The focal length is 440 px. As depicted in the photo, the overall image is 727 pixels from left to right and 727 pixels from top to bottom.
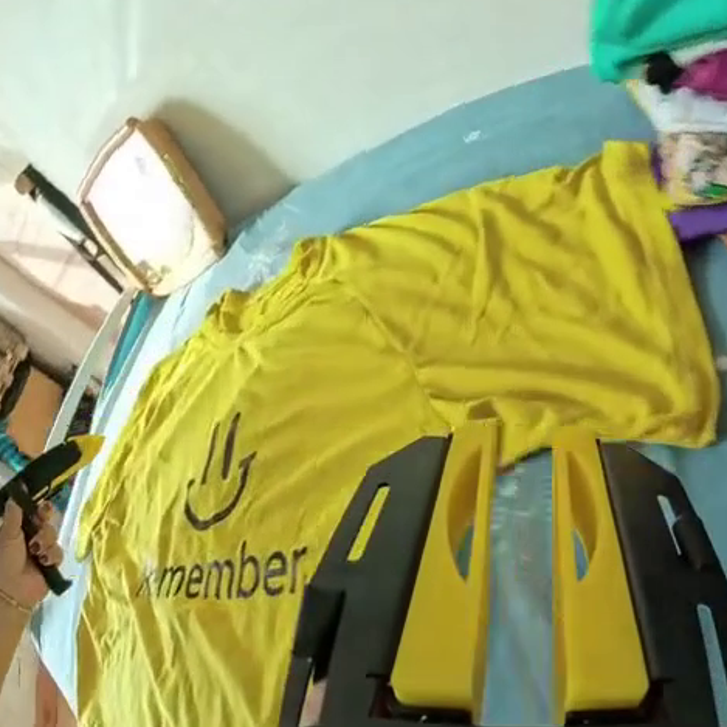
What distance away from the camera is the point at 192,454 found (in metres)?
0.530

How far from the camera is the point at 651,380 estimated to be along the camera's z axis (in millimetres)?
205

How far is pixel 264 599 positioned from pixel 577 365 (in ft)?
0.959

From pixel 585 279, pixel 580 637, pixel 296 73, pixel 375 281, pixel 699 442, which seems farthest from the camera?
pixel 296 73

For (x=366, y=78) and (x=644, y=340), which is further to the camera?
(x=366, y=78)

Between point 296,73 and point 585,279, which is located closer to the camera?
point 585,279

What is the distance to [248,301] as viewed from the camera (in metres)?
0.663

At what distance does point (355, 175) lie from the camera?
69.3 centimetres

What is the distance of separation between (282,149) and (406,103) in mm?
271

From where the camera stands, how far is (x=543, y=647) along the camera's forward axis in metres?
0.170

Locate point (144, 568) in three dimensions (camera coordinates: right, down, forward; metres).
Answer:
(-0.286, 0.229, 0.488)

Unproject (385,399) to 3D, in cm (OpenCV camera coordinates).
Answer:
(1.6, 2.7, 34.2)

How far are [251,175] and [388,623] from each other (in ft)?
3.201

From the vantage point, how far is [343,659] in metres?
0.061

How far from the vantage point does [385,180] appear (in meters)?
0.604

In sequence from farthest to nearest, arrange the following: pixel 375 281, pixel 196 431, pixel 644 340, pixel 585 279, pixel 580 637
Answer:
pixel 196 431
pixel 375 281
pixel 585 279
pixel 644 340
pixel 580 637

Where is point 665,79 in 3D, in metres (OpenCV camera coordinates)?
(0.139, -0.160, 0.169)

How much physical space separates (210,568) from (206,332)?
1.322 feet

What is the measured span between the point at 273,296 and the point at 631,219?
1.502 ft

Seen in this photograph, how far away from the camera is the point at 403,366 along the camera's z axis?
348 millimetres

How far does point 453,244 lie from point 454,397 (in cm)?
17.4

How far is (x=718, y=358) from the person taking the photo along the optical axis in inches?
7.35
